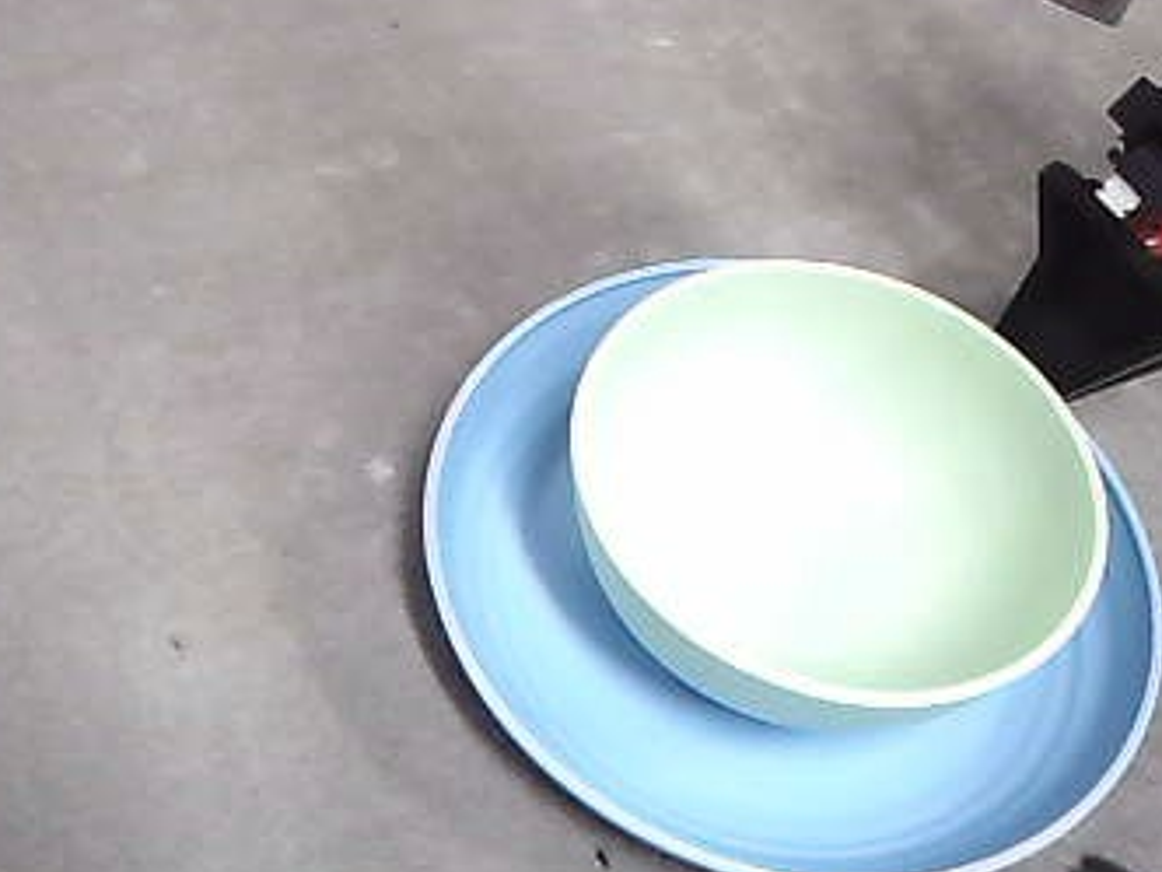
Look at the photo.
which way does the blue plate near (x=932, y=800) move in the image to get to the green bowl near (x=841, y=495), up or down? up
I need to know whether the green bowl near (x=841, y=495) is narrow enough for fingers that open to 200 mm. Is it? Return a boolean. true
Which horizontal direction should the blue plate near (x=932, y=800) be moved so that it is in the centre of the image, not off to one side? left
